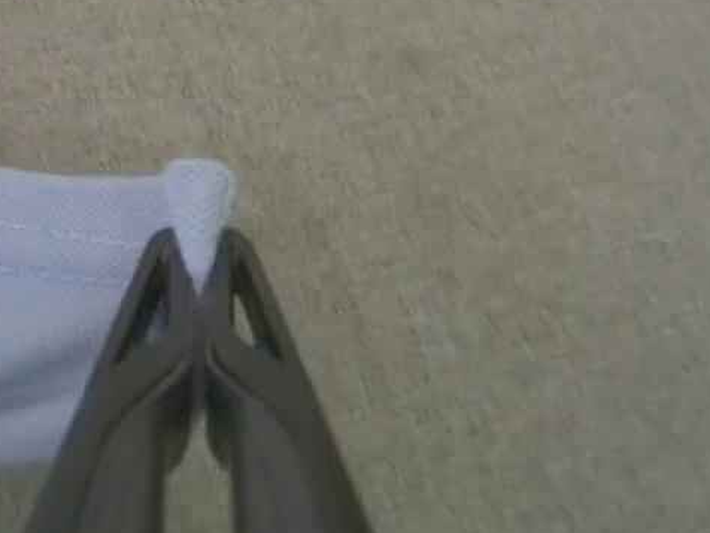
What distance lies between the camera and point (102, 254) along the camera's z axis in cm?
13.1

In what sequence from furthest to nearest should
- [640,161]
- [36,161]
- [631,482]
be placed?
[640,161]
[631,482]
[36,161]

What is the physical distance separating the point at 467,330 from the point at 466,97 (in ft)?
0.20

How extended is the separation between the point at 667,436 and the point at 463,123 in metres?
0.08

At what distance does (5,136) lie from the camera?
149 mm

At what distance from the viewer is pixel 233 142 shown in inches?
6.57

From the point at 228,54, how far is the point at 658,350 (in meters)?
0.12

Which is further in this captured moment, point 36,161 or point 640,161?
point 640,161

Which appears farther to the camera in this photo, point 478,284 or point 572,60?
point 572,60

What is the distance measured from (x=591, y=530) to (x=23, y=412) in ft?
0.37

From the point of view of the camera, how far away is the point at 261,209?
6.44 inches

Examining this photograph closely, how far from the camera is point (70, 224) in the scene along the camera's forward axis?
0.13m

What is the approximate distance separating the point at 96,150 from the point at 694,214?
0.15 m

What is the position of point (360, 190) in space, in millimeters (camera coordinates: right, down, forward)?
(1, -18, 174)

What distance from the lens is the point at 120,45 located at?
16.7 cm

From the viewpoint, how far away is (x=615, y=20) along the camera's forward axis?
22.6cm

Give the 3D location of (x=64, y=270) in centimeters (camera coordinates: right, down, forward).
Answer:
(-5.3, 0.1, 13.0)

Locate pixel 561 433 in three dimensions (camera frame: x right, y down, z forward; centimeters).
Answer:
(4.1, 3.4, 17.1)

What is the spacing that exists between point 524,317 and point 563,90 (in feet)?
0.22

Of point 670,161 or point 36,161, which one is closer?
point 36,161

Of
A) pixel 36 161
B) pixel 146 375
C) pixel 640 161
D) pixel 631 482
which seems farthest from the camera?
pixel 640 161

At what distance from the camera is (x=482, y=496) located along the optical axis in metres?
0.16

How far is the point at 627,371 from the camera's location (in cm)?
18.2
